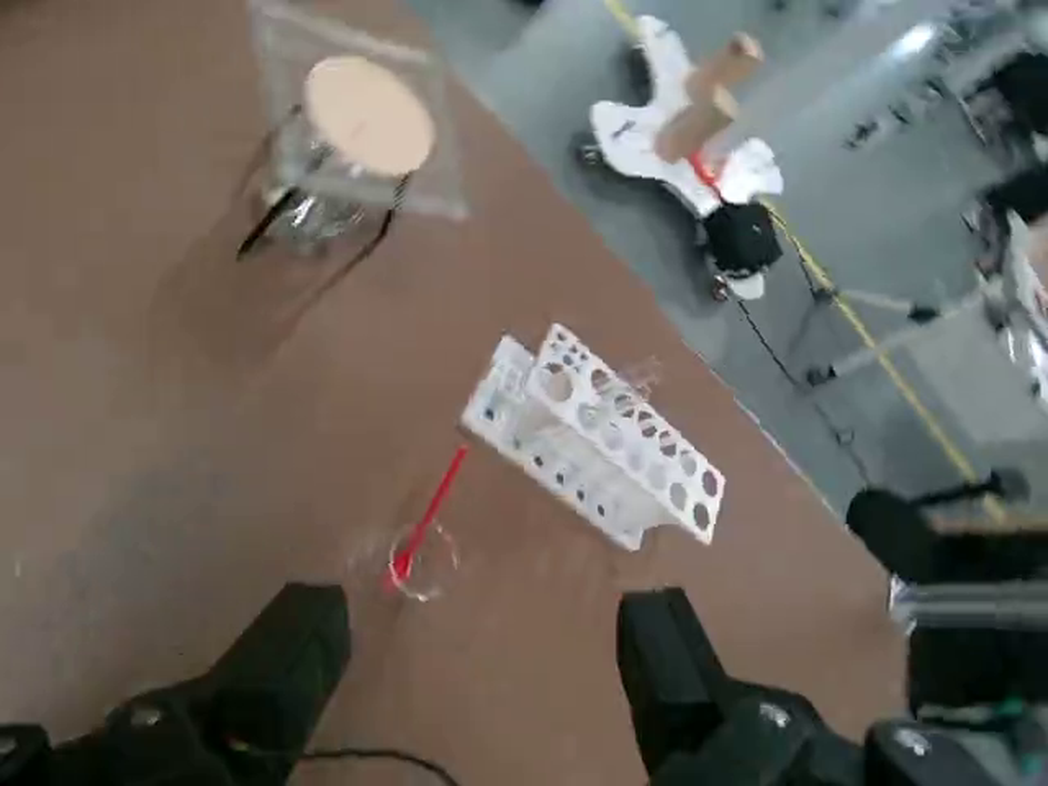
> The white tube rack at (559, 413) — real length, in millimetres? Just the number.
244
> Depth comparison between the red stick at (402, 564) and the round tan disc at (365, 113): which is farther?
red stick
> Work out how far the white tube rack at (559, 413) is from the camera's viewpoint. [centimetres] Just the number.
47.4
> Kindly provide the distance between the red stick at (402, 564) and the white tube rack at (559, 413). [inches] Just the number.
6.3
